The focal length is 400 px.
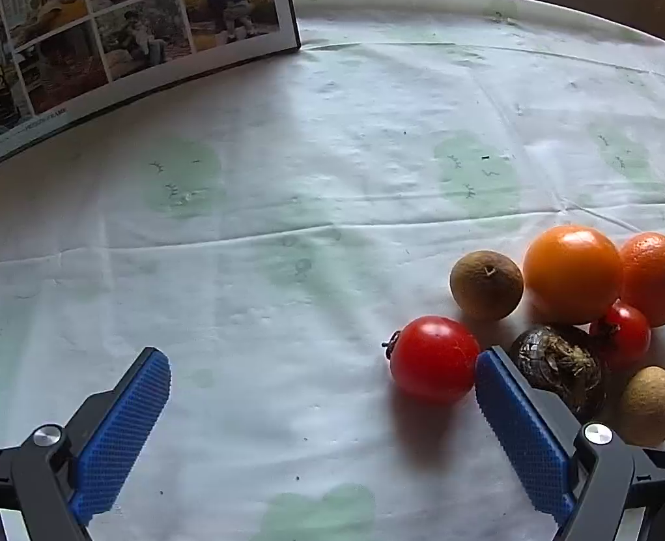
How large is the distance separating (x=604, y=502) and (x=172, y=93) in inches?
11.90

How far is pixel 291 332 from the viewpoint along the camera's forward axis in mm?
144

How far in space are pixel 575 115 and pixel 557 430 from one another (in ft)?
0.81

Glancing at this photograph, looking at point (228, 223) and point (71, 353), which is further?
point (228, 223)

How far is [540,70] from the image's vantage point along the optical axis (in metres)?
0.27

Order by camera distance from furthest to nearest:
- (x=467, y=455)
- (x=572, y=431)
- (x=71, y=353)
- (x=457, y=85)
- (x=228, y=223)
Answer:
(x=457, y=85) → (x=228, y=223) → (x=71, y=353) → (x=467, y=455) → (x=572, y=431)

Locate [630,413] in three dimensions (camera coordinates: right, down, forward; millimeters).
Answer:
(103, 52, 104)

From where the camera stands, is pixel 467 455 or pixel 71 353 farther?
pixel 71 353

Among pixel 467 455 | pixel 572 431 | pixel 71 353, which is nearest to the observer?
pixel 572 431

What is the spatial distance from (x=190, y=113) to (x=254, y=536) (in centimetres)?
23.1

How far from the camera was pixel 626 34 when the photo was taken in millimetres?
346

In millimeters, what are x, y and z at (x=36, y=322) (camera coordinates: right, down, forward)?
(-132, 26, 143)

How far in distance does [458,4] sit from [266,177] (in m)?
0.30

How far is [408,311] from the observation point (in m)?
0.15

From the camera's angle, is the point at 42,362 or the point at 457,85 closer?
the point at 42,362

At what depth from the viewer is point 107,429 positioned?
7.2cm

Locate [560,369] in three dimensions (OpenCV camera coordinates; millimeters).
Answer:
(71, 32, 108)

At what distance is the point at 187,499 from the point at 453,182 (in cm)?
17.7

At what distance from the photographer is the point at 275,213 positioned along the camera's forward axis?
17.8 centimetres

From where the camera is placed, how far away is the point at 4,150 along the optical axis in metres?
0.21

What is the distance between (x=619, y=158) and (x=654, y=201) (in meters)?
0.04

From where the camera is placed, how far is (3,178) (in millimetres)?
205

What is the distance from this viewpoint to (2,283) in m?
0.15
